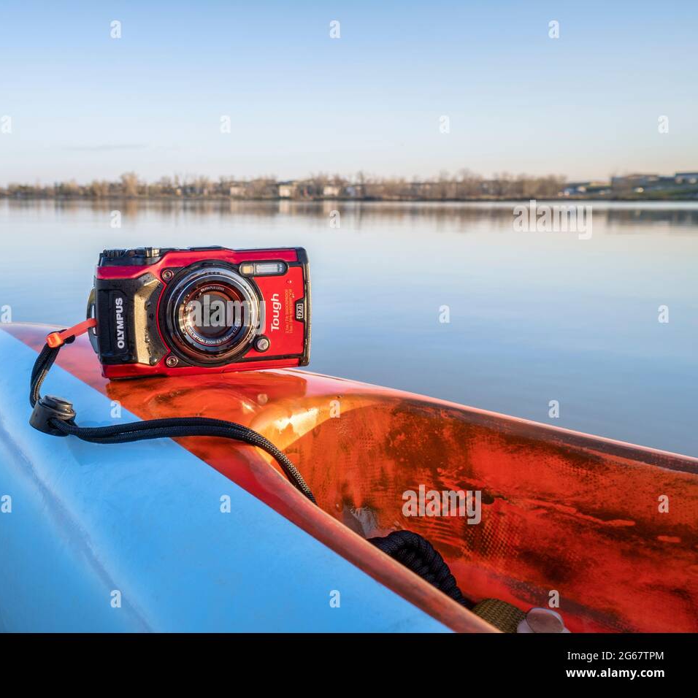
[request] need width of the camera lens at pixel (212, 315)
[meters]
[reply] 0.050 meters
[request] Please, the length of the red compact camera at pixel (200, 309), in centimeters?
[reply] 11.4 centimeters
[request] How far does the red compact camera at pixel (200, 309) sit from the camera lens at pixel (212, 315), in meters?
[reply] 0.007 meters
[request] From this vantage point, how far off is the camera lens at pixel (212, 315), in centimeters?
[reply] 43.7 centimeters
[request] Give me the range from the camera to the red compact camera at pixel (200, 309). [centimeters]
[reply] 43.5 centimeters
